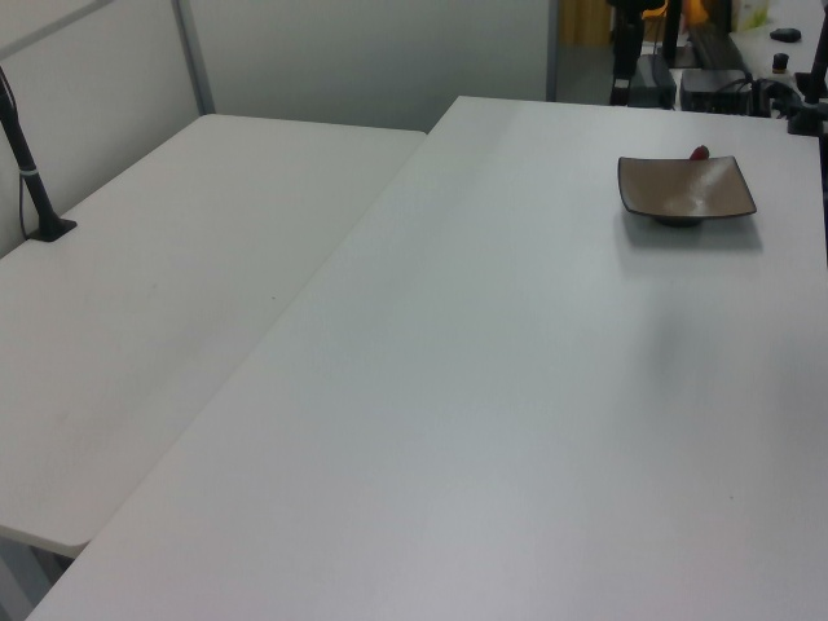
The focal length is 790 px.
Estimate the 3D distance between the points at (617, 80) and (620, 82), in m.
0.004
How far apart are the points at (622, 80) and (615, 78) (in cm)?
1.2
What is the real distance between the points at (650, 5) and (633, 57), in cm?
6.6
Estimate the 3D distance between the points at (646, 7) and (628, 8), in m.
0.02
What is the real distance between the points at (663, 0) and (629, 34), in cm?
6.9
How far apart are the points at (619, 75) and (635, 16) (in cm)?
7.3
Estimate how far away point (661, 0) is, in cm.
96.9
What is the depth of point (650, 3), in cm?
96.2
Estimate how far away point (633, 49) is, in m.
0.96
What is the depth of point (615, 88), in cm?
100.6
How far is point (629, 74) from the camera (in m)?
0.97
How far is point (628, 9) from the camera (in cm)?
96.9
